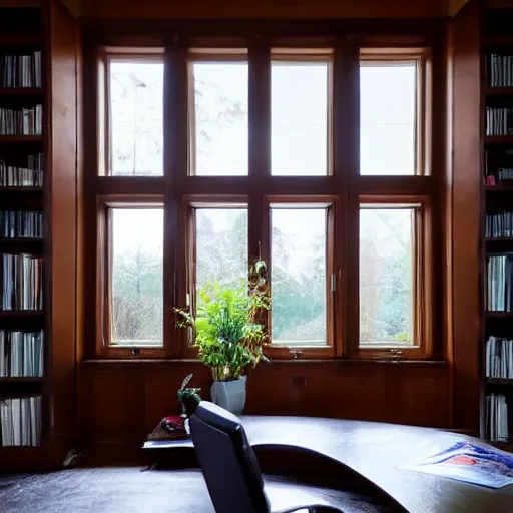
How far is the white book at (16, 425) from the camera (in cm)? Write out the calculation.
Edges: (15, 398), (16, 445)
True span ≈ 31.5 cm
Span in pixels = √((16 − 15)² + (445 − 398)²) = 47 px
Focal length ≈ 490 px
Depth = focal length × true span / span in pixels = 490 × 31.5 / 47 = 328.4 cm
